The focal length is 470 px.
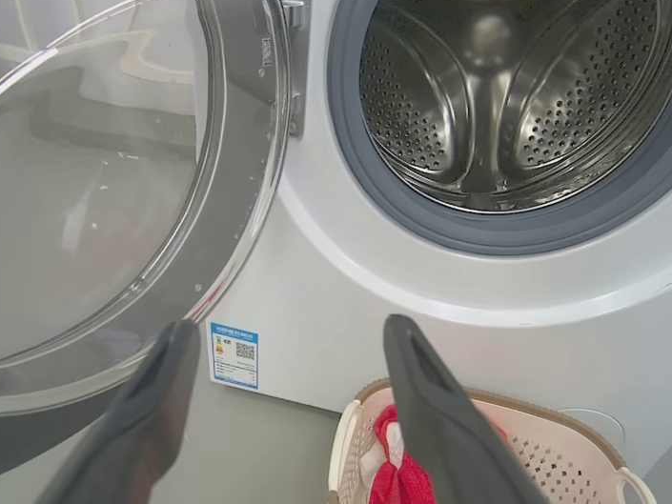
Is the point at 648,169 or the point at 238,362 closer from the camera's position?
the point at 648,169

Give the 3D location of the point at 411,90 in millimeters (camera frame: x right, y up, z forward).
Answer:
(124, 269, 798)

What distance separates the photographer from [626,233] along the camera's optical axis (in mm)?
473

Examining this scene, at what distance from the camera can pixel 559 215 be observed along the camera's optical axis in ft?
1.648

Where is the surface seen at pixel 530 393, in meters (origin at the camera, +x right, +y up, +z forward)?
(0.239, -0.176, 0.577)

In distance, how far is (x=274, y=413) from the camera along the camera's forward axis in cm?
64.8

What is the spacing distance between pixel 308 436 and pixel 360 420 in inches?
5.97

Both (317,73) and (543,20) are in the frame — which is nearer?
(317,73)

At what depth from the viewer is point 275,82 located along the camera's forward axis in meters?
0.347

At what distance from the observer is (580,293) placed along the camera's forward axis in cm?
51.5

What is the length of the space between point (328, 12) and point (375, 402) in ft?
1.350

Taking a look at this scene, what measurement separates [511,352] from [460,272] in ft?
0.379

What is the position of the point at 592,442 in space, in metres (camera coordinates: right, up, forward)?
(0.295, -0.220, 0.535)

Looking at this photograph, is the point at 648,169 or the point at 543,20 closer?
the point at 648,169

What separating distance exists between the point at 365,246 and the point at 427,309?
10.7 cm

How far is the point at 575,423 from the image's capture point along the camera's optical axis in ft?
1.773

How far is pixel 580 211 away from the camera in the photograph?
0.494 meters

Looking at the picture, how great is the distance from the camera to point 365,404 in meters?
0.527

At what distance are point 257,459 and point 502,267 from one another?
1.267ft

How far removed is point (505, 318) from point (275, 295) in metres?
0.271

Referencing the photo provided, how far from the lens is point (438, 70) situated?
2.606 ft
